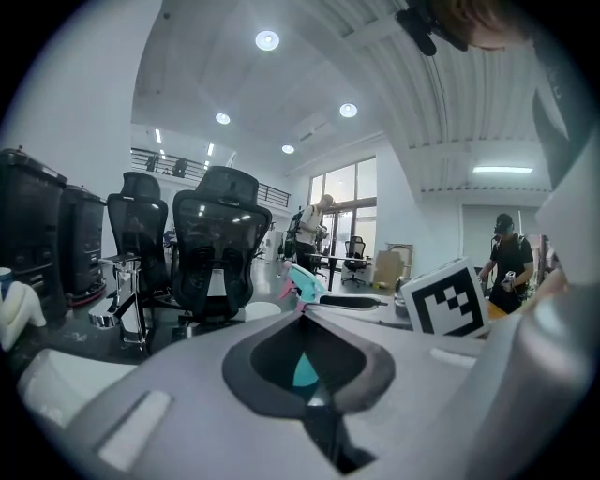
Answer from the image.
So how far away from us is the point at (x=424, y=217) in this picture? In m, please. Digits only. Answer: 2.97
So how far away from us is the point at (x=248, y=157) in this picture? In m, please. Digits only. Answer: 5.50
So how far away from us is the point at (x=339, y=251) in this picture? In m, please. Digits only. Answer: 5.11
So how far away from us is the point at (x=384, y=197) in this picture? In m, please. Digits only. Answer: 3.79
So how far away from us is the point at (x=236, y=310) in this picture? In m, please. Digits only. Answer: 0.72
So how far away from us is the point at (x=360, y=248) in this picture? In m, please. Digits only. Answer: 3.33
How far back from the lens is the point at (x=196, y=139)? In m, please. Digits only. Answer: 4.04
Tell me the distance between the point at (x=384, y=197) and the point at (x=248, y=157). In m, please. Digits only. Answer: 5.61
